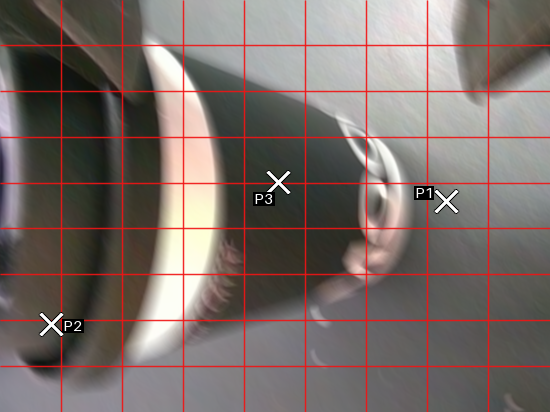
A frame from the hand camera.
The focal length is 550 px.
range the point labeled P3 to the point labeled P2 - 5.9 centimeters
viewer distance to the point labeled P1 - 17.6 centimeters
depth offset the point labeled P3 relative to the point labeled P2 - 2.9 centimeters
